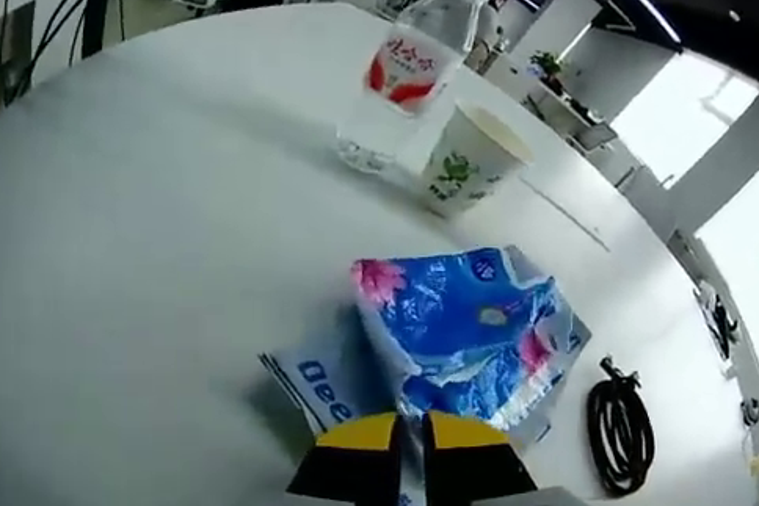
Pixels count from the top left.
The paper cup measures 5cm across.
